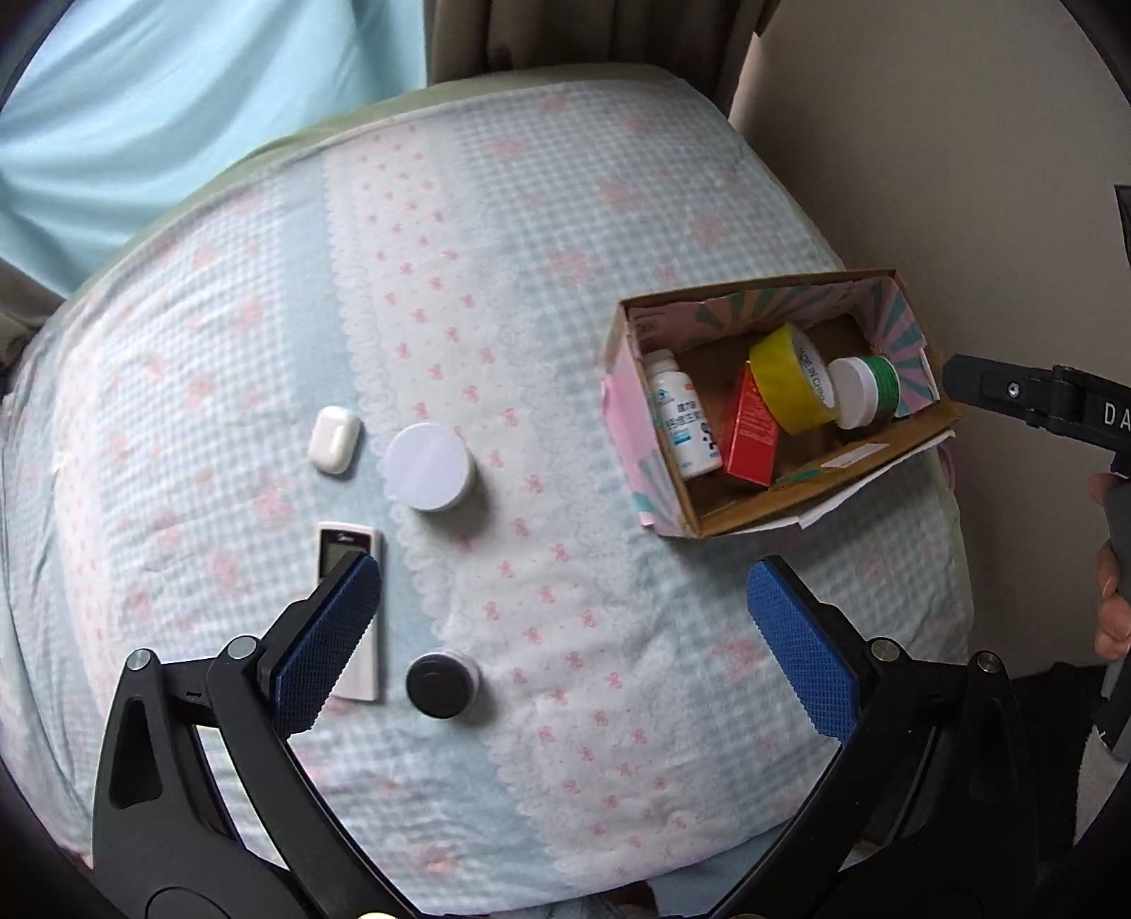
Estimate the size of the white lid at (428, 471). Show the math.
Physical size ≈ 6.9 cm
Endpoints: (428, 423), (428, 511)
Size in pixels = 511 - 423 = 88 px
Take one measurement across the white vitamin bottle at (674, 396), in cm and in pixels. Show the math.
Physical size ≈ 10.5 cm
Endpoints: (658, 350), (703, 472)
Size in pixels = √((703 - 658)² + (472 - 350)²) = 130 px
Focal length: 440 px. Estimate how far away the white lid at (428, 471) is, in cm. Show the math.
Distance from the camera = focal length · physical size / size in pixels = 440 · 6.9 / 88 = 34.5 cm
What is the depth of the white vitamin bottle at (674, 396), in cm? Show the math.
Distance from the camera = focal length · physical size / size in pixels = 440 · 10.5 / 130 = 35.5 cm
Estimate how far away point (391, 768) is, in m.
0.280
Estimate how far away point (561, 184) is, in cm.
44.5
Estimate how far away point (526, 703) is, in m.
0.314
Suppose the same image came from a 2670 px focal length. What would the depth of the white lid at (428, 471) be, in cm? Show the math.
Distance from the camera = focal length · physical size / size in pixels = 2670 · 6.9 / 88 = 209.4 cm
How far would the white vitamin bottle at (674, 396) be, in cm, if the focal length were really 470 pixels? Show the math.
Distance from the camera = focal length · physical size / size in pixels = 470 · 10.5 / 130 = 38.0 cm
